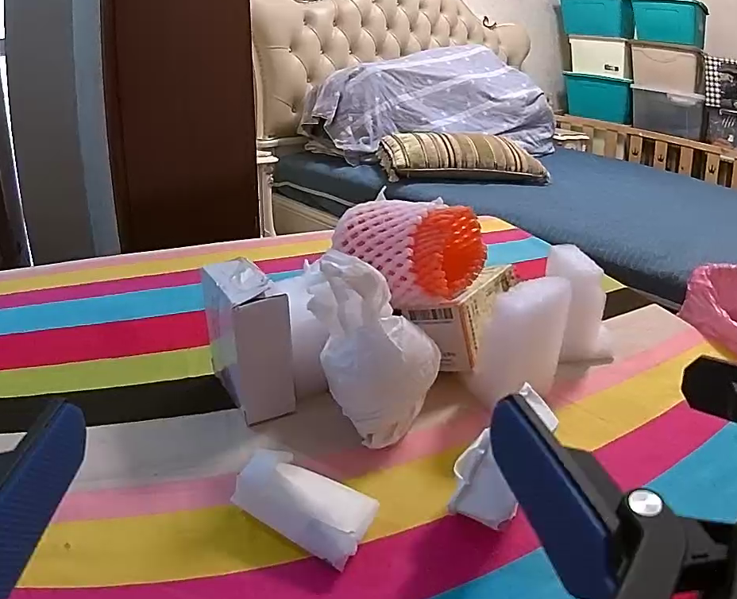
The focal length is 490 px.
### The surface at <293, 80> or the surface at <495, 38>, which one's closer?
surface at <293, 80>

### Am I right that the surface at <331, 118> is closer to the camera than the surface at <698, 102>, or not?
Yes.

### Find the distance between the surface at <179, 307> and the camera. Answer in feet. Just the number.
1.5

### What's the length of the vector from the surface at <179, 307> to the surface at <515, 82>? Answer in feet. Just the number.
7.3

### Give me the range from the camera to the surface at <515, 82>. Answer in feet. Just the number.
7.2

